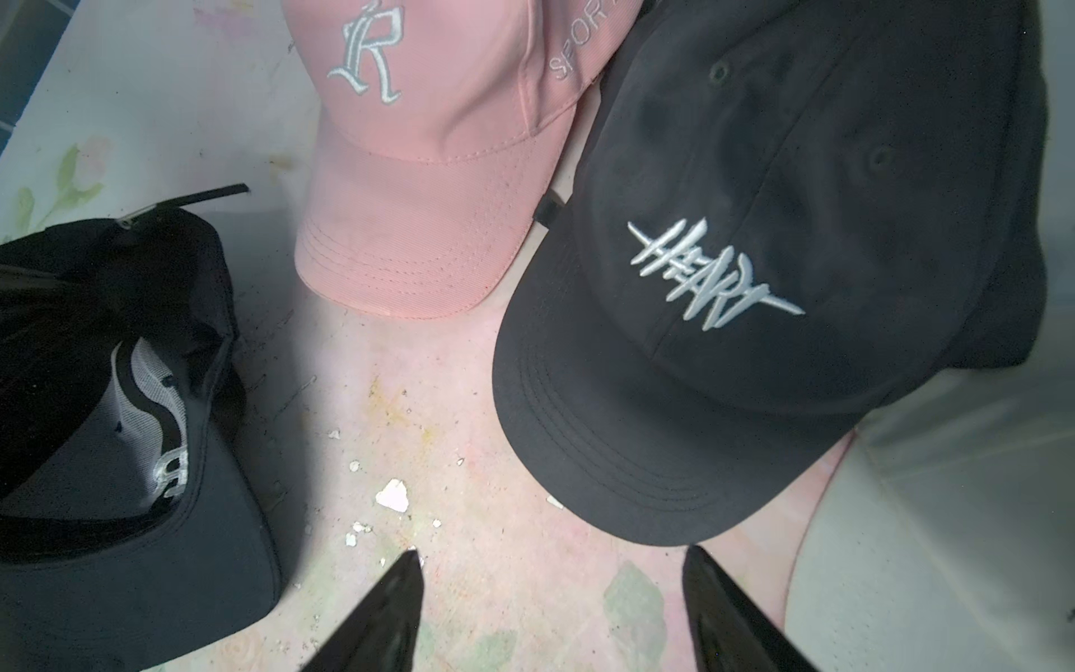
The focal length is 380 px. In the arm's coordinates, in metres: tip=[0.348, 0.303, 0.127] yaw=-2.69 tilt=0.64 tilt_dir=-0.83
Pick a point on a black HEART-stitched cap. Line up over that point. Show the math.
Black HEART-stitched cap: pixel (727, 292)
Going straight down, the gripper lands at: (585, 485)
Offset right in the picture ≈ 0.063 m
Offset up in the picture ≈ 0.081 m
Picture right, in the arm's axes = (cos(yaw), sin(yaw)) = (cos(-2.69), sin(-2.69)) = (-0.900, -0.436)
Picture up, in the arm's axes = (-sin(yaw), cos(yaw)) = (0.436, -0.900)
Move = offset right × picture right + offset up × picture up = 0.063 × (-0.900, -0.436) + 0.081 × (0.436, -0.900) = (-0.021, -0.100) m
Goal = tip + move = (0.348, 0.303) + (-0.021, -0.100) = (0.327, 0.203) m
Length of the move = √((-0.021)² + (-0.100)²) = 0.102 m
Already lined up (within 0.02 m)? 0.102 ≥ 0.02, so no
